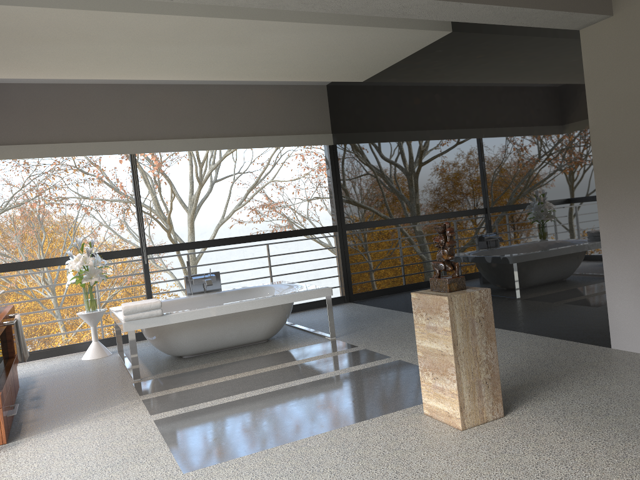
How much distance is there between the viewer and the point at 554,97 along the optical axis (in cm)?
425

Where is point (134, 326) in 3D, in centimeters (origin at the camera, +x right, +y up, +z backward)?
(-155, -77, -463)

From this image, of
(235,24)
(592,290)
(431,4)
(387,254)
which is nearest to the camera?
(431,4)

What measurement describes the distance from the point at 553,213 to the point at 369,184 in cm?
279

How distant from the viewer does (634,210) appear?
3757 mm

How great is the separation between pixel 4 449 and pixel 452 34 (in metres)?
4.83

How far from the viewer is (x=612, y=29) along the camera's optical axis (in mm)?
3755

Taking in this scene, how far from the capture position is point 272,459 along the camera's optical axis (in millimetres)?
2764

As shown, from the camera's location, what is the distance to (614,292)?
396cm

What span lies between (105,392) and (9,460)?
1.24 metres

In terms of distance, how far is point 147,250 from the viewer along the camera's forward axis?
21.4 feet

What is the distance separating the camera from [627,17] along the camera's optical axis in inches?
144

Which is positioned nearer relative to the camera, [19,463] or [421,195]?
[19,463]

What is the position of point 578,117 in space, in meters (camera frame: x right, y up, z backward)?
(1.90, 0.86, -4.07)

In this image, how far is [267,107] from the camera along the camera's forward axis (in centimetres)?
720

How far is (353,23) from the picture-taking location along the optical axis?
4.74m

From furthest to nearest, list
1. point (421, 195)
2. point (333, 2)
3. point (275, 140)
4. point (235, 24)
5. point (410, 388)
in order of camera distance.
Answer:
point (275, 140)
point (421, 195)
point (235, 24)
point (410, 388)
point (333, 2)

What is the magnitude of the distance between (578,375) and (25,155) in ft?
18.6

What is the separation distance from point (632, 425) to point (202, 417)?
2412 millimetres

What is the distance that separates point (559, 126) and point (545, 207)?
0.64m

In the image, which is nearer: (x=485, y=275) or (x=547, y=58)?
(x=547, y=58)

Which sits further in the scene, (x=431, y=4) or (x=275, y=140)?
(x=275, y=140)

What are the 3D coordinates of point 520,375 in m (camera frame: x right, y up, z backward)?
(1.32, -0.93, -3.64)
